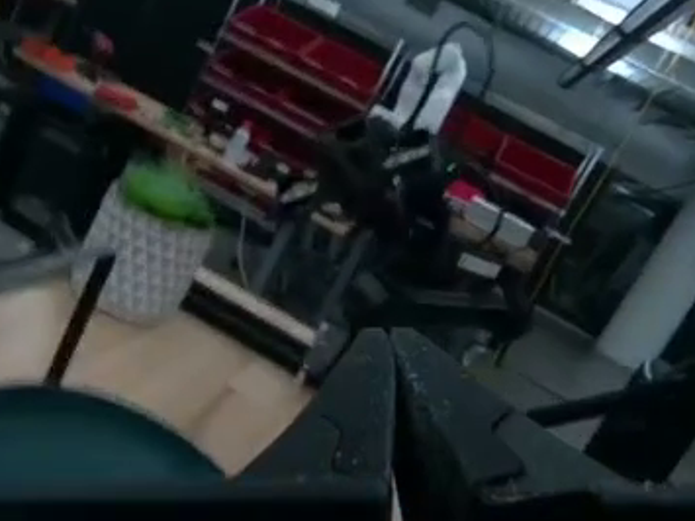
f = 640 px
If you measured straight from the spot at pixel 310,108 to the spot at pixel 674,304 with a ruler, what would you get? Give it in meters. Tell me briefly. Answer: distance from the spot at pixel 310,108 to the spot at pixel 674,304 is roughly 2.845 m
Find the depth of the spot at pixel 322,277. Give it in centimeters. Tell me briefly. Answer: The camera is separated from the spot at pixel 322,277 by 354.3 cm.
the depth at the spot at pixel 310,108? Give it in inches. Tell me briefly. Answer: Along the camera's viewing axis, the spot at pixel 310,108 is 163.2 in out.
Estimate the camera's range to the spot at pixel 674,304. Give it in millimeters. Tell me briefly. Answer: The spot at pixel 674,304 appears at a camera distance of 4421 mm.
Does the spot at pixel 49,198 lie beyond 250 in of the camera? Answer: Nope.
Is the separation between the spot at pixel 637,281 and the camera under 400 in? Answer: Yep.
